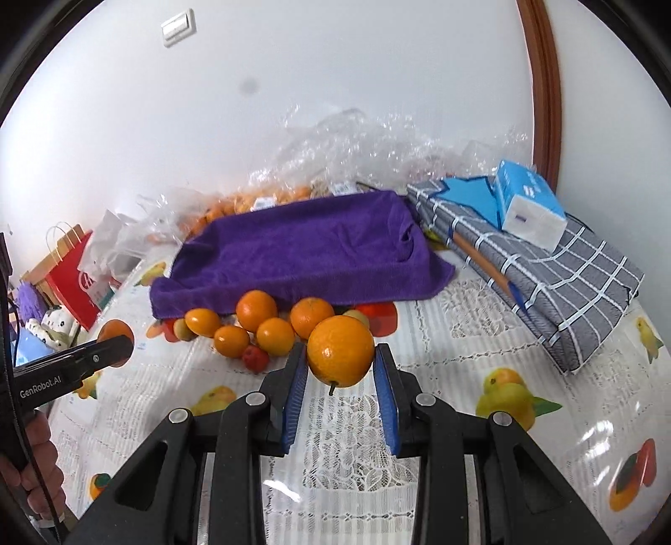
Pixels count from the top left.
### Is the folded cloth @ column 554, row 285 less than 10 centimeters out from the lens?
no

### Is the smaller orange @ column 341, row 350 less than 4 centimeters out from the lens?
no

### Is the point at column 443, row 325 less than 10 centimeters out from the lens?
no

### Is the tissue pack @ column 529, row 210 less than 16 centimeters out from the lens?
no

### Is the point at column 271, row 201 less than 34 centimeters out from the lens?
no

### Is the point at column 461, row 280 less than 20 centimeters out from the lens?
no

